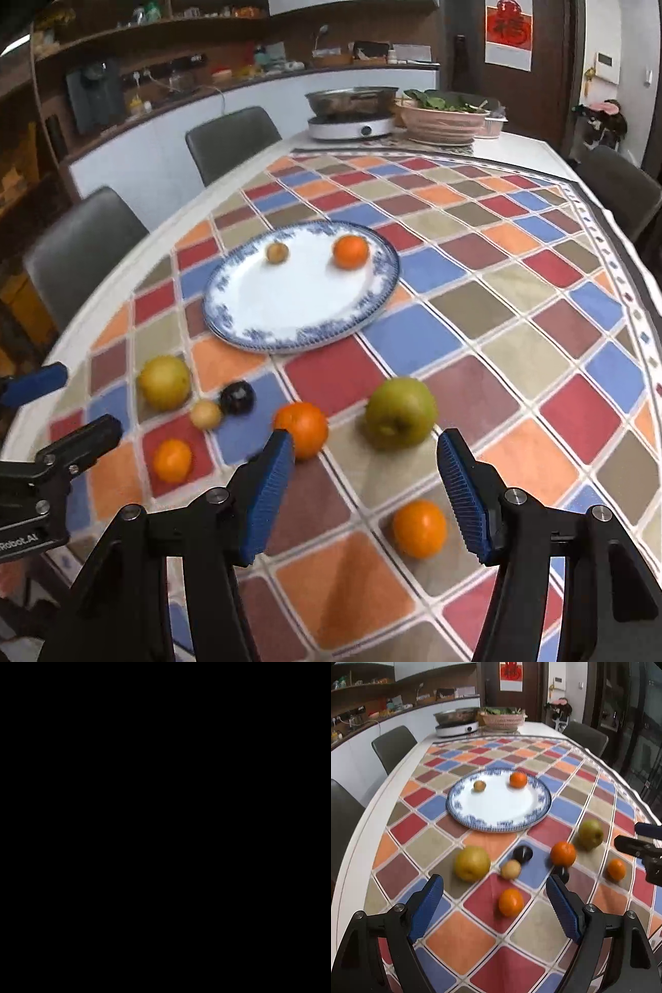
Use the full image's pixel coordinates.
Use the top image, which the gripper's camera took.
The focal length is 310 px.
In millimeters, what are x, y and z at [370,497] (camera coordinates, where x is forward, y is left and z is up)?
(186, -25, -111)

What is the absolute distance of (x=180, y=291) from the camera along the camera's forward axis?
1.234ft

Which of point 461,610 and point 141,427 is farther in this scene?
point 141,427

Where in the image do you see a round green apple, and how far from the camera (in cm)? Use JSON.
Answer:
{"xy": [401, 413], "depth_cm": 18.1}

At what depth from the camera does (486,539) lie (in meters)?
0.055

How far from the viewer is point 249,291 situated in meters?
0.344

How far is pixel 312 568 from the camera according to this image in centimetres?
15.9

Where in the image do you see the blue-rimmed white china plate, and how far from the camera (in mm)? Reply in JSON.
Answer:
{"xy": [279, 311], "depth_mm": 315}

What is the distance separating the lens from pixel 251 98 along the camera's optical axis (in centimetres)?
127.6

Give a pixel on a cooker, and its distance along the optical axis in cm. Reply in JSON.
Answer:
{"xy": [350, 127], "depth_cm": 69.5}

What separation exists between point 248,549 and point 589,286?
42.5 centimetres

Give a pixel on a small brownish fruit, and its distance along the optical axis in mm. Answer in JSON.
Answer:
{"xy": [276, 253], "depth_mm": 360}

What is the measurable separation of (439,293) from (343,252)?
111mm

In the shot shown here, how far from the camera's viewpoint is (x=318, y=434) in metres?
0.197

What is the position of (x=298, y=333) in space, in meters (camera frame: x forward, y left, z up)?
(0.281, 0.029, -0.002)

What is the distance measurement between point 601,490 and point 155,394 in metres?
0.364

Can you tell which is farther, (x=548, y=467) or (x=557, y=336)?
(x=557, y=336)

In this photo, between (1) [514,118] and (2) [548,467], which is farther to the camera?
(1) [514,118]

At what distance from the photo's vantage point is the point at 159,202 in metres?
1.021

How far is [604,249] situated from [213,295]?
22.15 inches

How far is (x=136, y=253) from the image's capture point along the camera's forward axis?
0.489 metres
